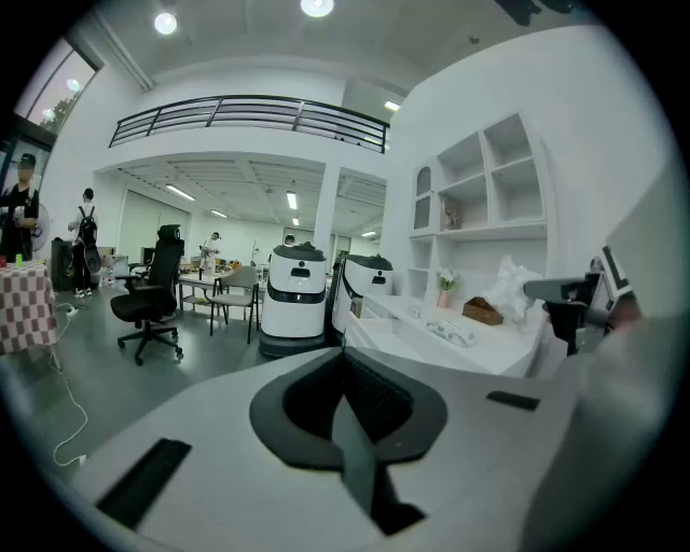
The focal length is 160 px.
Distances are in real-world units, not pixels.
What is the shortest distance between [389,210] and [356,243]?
2801 mm

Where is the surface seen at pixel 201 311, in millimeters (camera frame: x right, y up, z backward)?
(-2273, -612, -2067)

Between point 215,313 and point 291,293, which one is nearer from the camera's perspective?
point 291,293

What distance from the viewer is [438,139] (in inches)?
48.55

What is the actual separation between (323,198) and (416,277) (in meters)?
1.60

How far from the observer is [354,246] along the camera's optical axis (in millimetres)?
4977

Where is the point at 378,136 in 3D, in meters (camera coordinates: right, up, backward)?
(0.633, 2.453, -2.377)

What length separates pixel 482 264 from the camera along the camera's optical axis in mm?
876

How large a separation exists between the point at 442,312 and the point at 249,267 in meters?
2.03

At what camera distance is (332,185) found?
6.942 ft

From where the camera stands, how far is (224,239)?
434.4 centimetres

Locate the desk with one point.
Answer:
(495, 354)

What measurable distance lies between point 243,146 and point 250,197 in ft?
7.98

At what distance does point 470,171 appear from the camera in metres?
0.93

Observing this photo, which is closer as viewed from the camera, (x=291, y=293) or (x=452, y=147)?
(x=452, y=147)

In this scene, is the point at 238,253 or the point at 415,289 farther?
the point at 238,253

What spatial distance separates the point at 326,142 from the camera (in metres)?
1.99

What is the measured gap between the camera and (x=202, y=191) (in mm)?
3230
